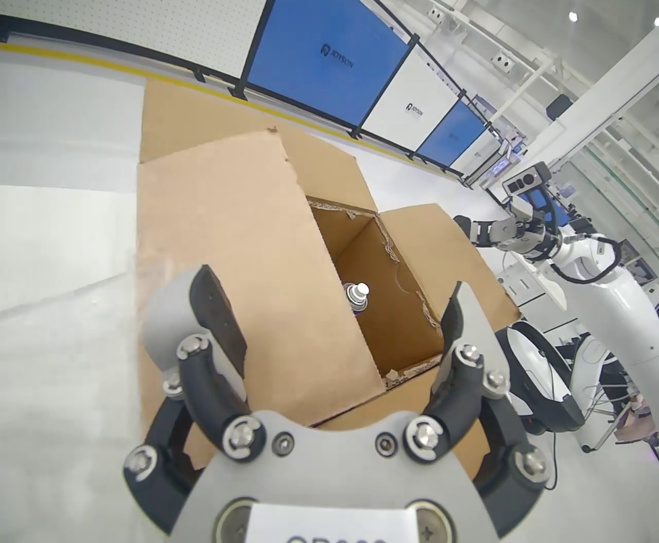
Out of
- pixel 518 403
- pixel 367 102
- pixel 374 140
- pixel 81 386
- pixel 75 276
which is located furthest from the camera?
pixel 374 140

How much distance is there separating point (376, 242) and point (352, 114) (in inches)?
113.96

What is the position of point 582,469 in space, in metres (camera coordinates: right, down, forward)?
(1.973, 1.580, 1.696)

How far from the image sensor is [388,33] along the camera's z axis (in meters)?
2.122

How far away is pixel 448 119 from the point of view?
11.314 feet

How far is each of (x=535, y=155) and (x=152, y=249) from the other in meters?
7.514

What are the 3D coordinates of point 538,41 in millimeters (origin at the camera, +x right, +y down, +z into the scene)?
(5086, -5796, 5370)

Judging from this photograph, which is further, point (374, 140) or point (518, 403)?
point (374, 140)

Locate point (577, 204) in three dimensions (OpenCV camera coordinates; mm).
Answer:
(6529, -1824, 6191)

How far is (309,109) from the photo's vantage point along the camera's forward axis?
240.7 centimetres

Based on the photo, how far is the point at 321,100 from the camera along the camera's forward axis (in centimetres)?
239.1

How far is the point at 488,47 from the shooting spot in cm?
542.1

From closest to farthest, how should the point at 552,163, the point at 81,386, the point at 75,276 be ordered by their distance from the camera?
the point at 81,386 → the point at 75,276 → the point at 552,163

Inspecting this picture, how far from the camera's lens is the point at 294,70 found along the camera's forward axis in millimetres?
2039

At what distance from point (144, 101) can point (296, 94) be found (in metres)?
2.495

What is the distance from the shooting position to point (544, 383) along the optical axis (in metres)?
1.424

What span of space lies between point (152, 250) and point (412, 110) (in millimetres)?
3707

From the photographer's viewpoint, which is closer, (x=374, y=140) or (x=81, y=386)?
(x=81, y=386)

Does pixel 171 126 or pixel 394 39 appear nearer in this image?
pixel 171 126

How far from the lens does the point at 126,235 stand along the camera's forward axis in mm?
315

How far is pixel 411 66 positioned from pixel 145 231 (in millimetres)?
3333

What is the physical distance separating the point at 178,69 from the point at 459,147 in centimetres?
420.5

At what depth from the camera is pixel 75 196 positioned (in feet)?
0.997
